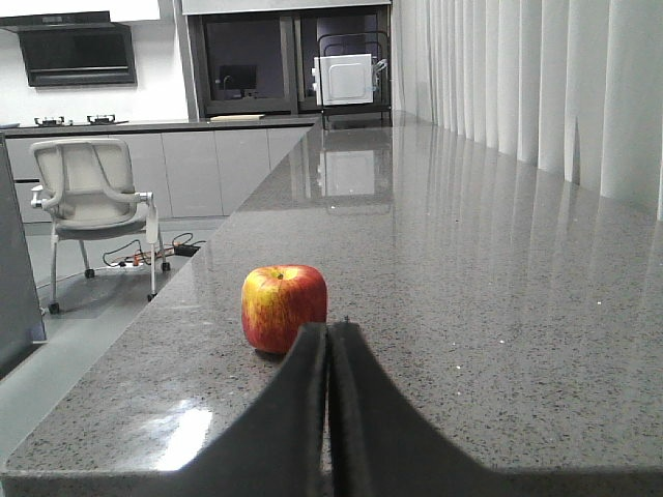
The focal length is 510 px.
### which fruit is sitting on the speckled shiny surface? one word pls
Apple

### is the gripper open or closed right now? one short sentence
The gripper looks closed.

### Relative to the camera, is the apple at (285, 307) farther off than point (549, 117)? True or false?
False.

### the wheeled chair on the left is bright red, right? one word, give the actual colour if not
White

